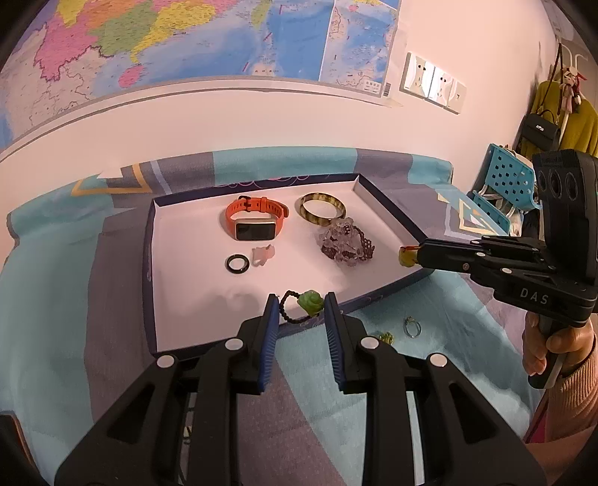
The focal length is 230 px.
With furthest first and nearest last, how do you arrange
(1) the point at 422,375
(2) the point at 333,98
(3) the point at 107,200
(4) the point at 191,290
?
1. (2) the point at 333,98
2. (3) the point at 107,200
3. (4) the point at 191,290
4. (1) the point at 422,375

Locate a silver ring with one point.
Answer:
[412,327]

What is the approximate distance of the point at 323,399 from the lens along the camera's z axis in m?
0.14

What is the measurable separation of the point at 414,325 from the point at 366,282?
67mm

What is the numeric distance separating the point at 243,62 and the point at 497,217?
94.2 centimetres

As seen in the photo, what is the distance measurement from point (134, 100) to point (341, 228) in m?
0.32

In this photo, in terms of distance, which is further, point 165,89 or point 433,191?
point 433,191

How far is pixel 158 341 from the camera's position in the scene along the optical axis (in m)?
0.13

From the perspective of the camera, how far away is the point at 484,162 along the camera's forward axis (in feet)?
2.12

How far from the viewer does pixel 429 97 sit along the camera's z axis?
1.222ft

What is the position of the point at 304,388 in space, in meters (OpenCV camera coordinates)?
(0.003, 0.108, 0.144)

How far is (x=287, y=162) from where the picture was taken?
34.9cm

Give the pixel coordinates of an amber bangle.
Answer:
(323,209)

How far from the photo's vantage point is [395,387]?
0.179 feet

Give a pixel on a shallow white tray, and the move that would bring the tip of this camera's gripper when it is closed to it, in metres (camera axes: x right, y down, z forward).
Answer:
(187, 299), offset (-0.097, 0.015, 0.047)

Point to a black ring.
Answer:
[237,263]

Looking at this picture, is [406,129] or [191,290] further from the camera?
[406,129]

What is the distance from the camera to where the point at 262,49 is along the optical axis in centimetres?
23.0

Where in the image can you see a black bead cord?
[310, 302]

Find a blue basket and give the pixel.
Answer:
[505, 187]

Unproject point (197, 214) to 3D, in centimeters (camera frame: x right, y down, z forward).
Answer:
(-12.3, -3.2, 25.6)

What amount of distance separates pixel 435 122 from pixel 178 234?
582mm

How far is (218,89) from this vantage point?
0.25 meters
